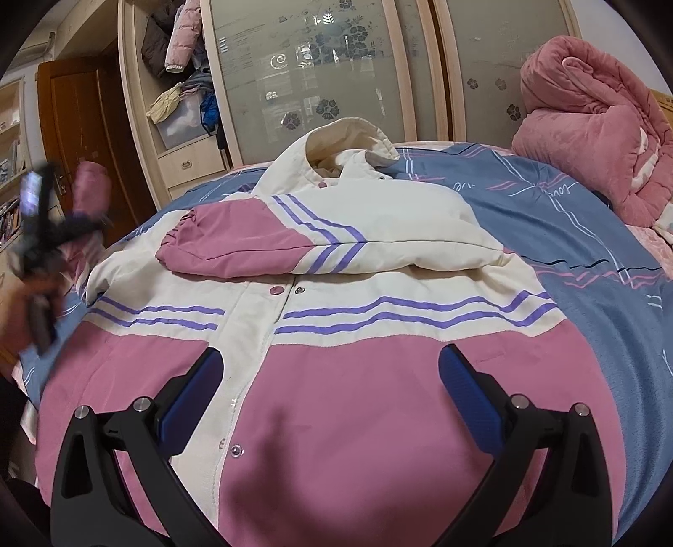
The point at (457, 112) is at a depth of 837 millimeters.
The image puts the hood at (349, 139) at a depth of 542 millimeters.
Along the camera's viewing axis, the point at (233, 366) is 181 millimeters out.
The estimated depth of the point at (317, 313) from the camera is 217 millimeters.
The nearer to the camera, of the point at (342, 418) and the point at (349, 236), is the point at (342, 418).
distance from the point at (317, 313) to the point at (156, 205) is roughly 1471 millimeters
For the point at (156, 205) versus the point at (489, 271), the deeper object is the point at (156, 205).
